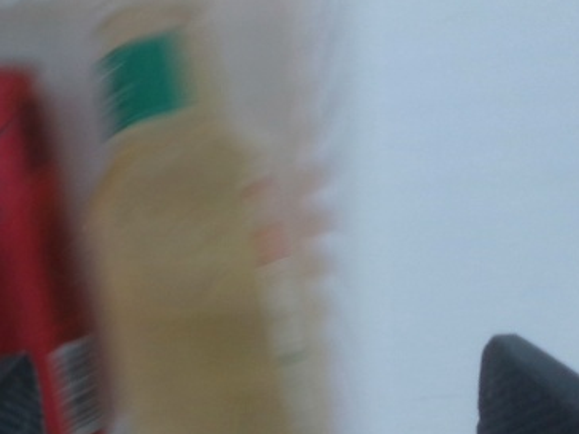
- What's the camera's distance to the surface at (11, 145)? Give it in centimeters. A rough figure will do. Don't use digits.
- Twenty-four centimetres.
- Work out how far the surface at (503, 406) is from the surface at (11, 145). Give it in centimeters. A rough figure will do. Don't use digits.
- Nineteen centimetres.
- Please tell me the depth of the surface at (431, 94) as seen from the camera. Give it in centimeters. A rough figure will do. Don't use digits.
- Thirty centimetres.
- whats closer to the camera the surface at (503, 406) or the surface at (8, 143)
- The surface at (503, 406).
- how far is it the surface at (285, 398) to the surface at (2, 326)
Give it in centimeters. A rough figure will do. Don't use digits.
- Nine centimetres.
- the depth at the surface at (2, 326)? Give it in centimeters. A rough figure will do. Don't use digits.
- Twenty-three centimetres.
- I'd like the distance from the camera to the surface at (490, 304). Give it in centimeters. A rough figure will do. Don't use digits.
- Thirty centimetres.
